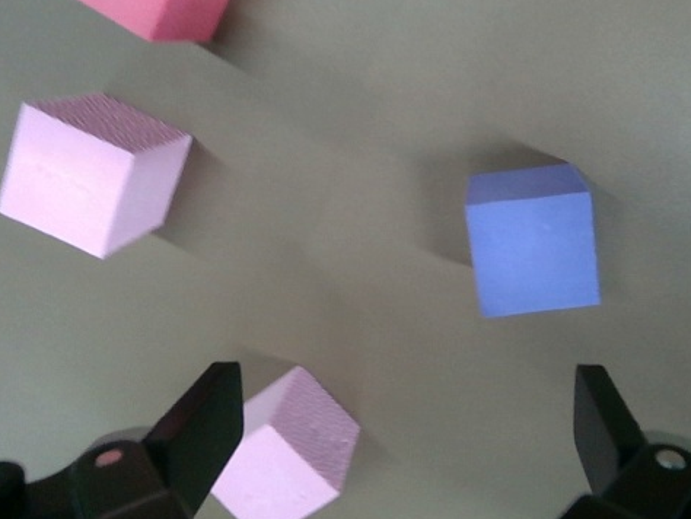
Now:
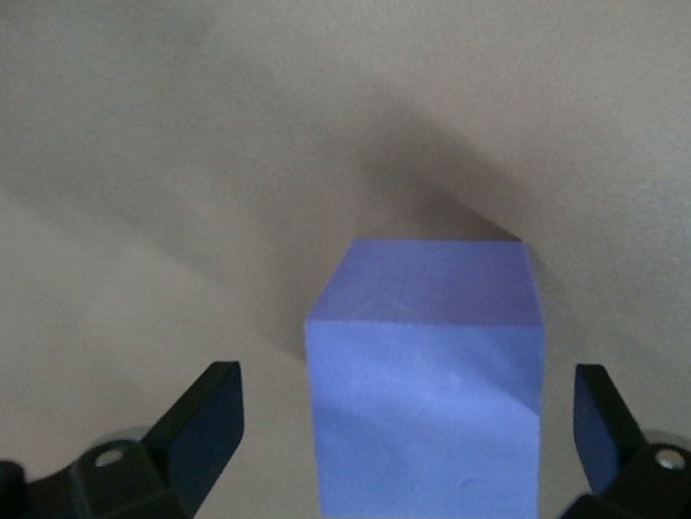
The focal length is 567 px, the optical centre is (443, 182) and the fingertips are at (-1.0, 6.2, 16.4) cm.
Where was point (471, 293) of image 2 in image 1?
[547, 185]
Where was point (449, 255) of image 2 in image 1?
[530, 173]
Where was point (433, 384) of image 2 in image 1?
[536, 231]
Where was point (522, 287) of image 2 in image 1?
[574, 179]
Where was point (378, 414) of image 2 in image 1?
[508, 253]
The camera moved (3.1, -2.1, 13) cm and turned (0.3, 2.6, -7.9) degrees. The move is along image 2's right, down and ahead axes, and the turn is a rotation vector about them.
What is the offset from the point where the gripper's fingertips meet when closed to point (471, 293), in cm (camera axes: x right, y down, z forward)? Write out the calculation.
In image 1: (547, 185)
Lens distortion: small
With the camera's turn undone = (547, 185) rotated by (-0.3, -2.6, 7.9) degrees = (519, 200)
Shift in y = 200 − 293 = -93 px
Pixels from centre = 200 − 182 = 18 px
Depth = (focal length × move down − pixels from centre × move ahead) ÷ shift = (567 × (-2.1) − 18 × 13) ÷ (-93) = (-1190.7 − 234) ÷ (-93) = -1424.7 ÷ (-93) = 15.3 cm
Right of the camera = (x − centre x) × depth ÷ focal length = (471 − 443) × 15.3 ÷ 567 = 0.8 cm
Down from the camera = (y − centre y) × depth ÷ focal length = (293 − 182) × 15.3 ÷ 567 = 3.0 cm
From the fingertips = (right, down, depth) − fingertips = (0.8, 3.0, 15.3) − (-1.0, 6.2, 16.4) = (1.8, -3.2, -1.1) cm
Between the fingers? no
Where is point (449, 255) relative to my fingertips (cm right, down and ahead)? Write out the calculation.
In image 1: (530, 173)
Lens distortion: small
With the camera's turn undone = (530, 173) rotated by (-0.3, -2.6, 7.9) degrees = (504, 186)
Shift in y = 186 − 255 = -69 px
Pixels from centre = 186 − 182 = 4 px
Depth = (focal length × move down − pixels from centre × move ahead) ÷ shift = (567 × (-2.1) − 4 × 13) ÷ (-69) = (-1190.7 − 52) ÷ (-69) = -1242.7 ÷ (-69) = 18.0 cm
Right of the camera = (x − centre x) × depth ÷ focal length = (449 − 443) × 18.0 ÷ 567 = 0.2 cm
Down from the camera = (y − centre y) × depth ÷ focal length = (255 − 182) × 18.0 ÷ 567 = 2.3 cm
From the fingertips = (right, down, depth) − fingertips = (0.2, 2.3, 18.0) − (-1.0, 6.2, 16.4) = (1.2, -3.9, 1.6) cm
Between the fingers? no
